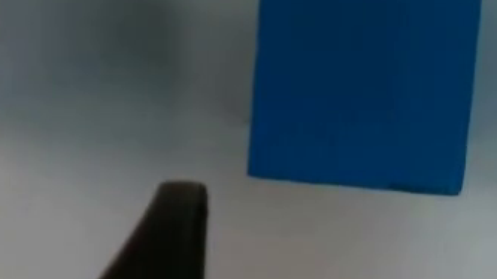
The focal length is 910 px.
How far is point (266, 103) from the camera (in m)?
0.213
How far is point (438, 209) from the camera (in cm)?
26.1
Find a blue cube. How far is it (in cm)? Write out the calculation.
Position in the image: (364, 49)
Edge pixels: (256, 68), (472, 85)
Size in pixels = √((472 − 256)² + (85 − 68)²) = 217 px
Real size ≈ 4.9 cm
Distance from the camera = focal length × real size ÷ size in pixels = 910 × 4.9 ÷ 217 = 20.5 cm
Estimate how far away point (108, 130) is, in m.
0.270
